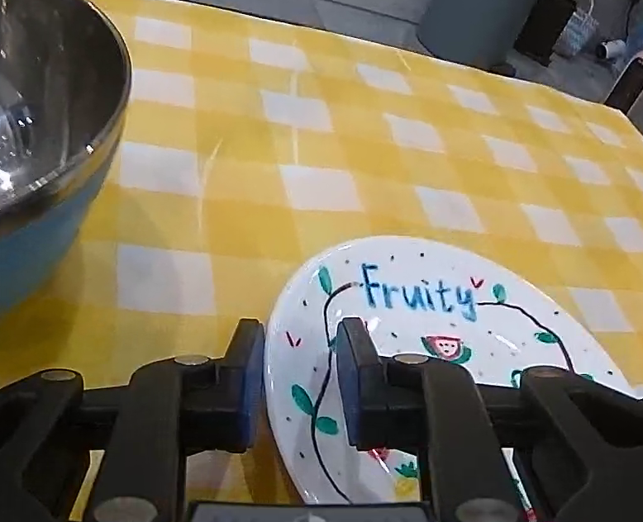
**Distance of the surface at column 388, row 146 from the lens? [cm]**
I'd say 28.8 cm.

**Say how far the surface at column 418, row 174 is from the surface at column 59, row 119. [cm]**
Close to 17.7 cm.

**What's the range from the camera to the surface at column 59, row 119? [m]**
Roughly 0.142 m from the viewpoint.

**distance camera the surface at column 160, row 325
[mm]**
Around 175 mm.

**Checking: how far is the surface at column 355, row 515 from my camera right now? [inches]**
Roughly 2.5 in.

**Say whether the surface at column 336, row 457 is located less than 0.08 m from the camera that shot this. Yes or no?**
no

